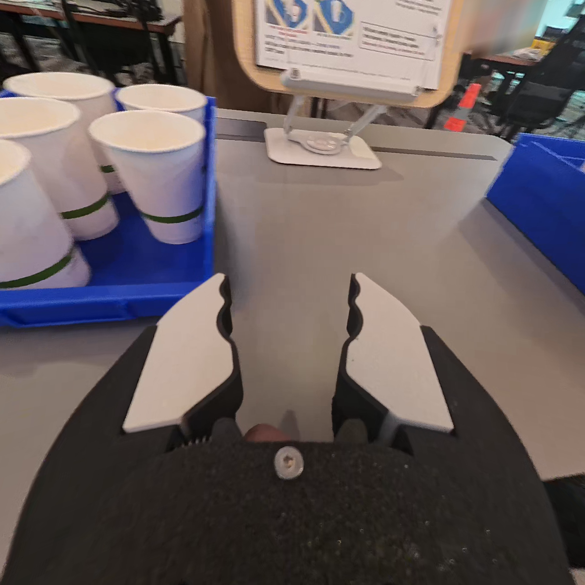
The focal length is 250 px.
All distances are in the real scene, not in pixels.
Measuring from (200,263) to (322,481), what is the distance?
10.28 inches

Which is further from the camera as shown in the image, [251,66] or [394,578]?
[251,66]

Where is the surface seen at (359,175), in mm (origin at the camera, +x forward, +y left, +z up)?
(462, -126, 219)

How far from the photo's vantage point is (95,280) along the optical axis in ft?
0.800

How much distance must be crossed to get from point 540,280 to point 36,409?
54.6cm

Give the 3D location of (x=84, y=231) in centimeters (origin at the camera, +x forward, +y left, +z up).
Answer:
(26.4, 22.4, 6.5)

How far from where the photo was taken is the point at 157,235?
27.8cm

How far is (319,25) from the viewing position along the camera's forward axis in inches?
12.98

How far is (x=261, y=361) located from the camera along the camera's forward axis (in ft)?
0.702

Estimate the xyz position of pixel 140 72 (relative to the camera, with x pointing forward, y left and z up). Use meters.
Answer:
(2.274, 1.407, 2.043)

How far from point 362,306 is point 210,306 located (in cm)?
6.1

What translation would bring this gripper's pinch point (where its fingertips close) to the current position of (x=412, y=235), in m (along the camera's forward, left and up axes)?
(0.217, -0.177, 0.074)

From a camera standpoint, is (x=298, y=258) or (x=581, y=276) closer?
(x=298, y=258)

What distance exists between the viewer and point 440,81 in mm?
388

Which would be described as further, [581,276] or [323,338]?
[581,276]

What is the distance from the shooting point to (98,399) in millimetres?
65

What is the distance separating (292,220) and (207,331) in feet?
0.948

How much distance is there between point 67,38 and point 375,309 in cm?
286.8

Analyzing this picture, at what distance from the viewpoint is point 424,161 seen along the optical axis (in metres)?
0.544

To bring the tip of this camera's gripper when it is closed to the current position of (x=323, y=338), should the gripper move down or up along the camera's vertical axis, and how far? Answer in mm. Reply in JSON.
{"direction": "down", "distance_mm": 54}

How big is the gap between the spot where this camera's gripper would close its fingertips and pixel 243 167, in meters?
0.363

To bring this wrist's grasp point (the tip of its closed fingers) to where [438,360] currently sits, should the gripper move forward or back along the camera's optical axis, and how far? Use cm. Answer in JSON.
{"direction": "back", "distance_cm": 6.8}

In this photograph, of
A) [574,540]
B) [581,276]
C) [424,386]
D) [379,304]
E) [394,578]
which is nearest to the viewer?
[394,578]

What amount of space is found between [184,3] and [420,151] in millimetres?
1340

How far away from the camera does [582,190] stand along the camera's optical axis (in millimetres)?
316

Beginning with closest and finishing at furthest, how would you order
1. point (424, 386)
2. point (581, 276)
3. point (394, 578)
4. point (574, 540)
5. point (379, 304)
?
point (394, 578) < point (424, 386) < point (379, 304) < point (574, 540) < point (581, 276)

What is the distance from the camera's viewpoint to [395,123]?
10.119 feet
